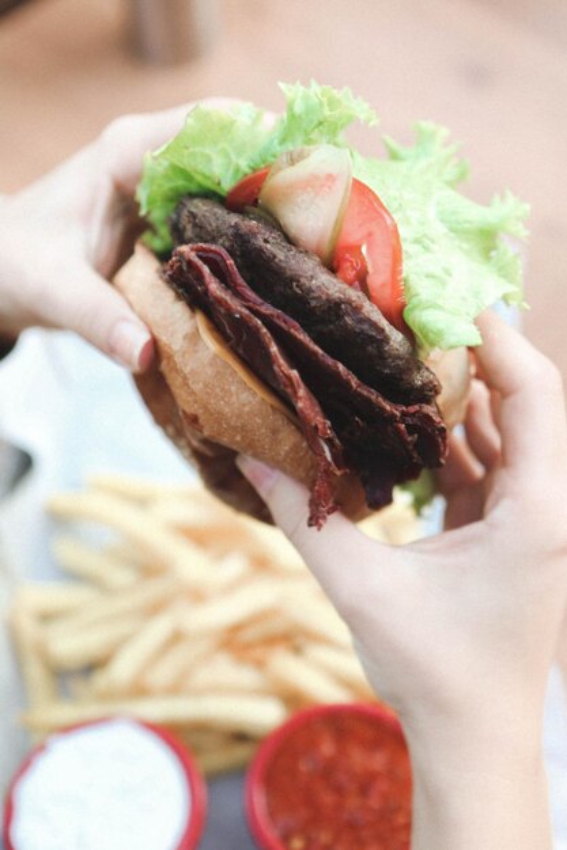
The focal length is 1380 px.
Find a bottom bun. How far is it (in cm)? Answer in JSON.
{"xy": [215, 399], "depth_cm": 40.4}
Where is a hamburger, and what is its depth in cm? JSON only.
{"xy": [312, 299], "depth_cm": 36.9}
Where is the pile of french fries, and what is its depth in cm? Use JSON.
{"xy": [182, 618], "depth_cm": 51.3}
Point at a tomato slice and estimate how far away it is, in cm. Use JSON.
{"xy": [354, 245], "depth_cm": 38.8}
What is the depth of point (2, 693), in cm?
53.3
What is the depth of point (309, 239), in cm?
39.1
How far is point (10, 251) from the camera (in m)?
0.476
